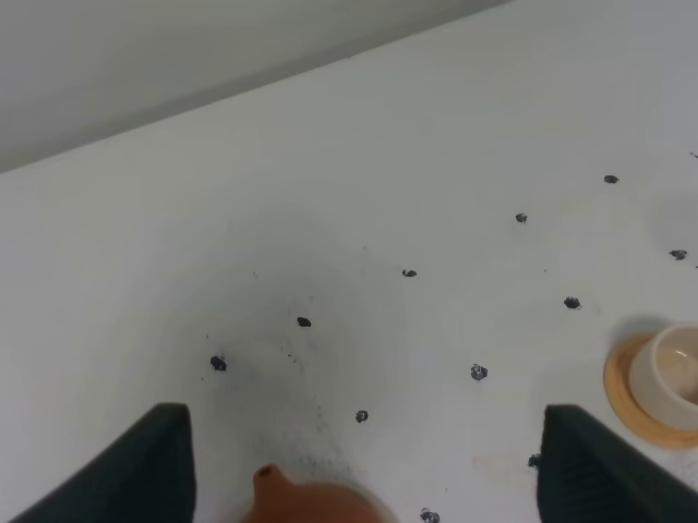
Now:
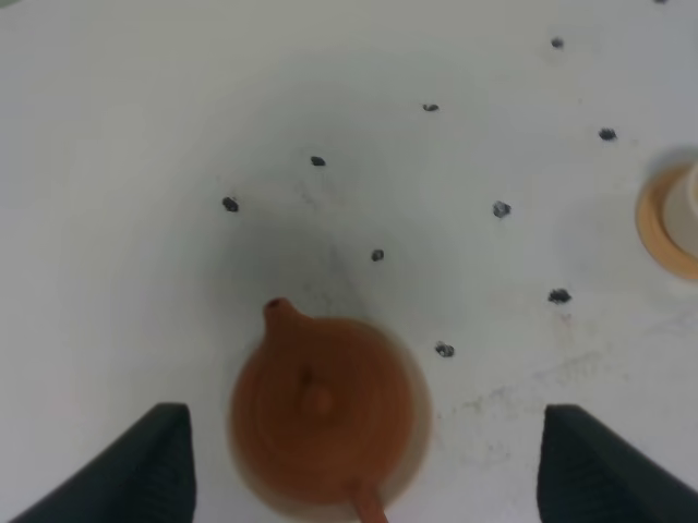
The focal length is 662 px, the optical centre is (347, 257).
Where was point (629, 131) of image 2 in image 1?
[592, 300]
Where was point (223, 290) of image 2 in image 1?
[207, 451]
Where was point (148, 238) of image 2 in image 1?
[135, 396]
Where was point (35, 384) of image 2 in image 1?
out of view
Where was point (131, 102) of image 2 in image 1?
[126, 262]
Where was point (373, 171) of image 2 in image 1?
[357, 332]
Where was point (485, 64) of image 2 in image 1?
[458, 235]
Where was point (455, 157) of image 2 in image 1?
[433, 320]
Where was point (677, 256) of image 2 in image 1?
[645, 421]
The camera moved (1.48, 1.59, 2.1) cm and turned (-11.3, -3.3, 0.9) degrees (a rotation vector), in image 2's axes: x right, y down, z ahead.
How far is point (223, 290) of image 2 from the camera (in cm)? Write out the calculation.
Same point in image 1: (207, 451)
Lens distortion: small
Corrected for the turn = (207, 451) rotated by (11.3, 3.3, -0.9) degrees = (253, 316)
Shift in x = 253 - 223 = 30 px
Pixels from centre = 253 - 347 = -94 px
Depth = (focal length * move right - pixels from centre * move ahead) / shift = (662 * 1.48 - (-94) * 2.1) / 30 = (979.76 - (-197.4)) / 30 = 1177.16 / 30 = 39.2 cm
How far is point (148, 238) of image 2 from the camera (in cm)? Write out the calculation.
Same point in image 1: (135, 396)
Lens distortion: small
Corrected for the turn = (135, 396) rotated by (11.3, 3.3, -0.9) degrees = (182, 265)
Shift in x = 182 - 148 = 34 px
Pixels from centre = 182 - 347 = -165 px
Depth = (focal length * move right - pixels from centre * move ahead) / shift = (662 * 1.48 - (-165) * 2.1) / 34 = (979.76 - (-346.5)) / 34 = 1326.26 / 34 = 39.0 cm
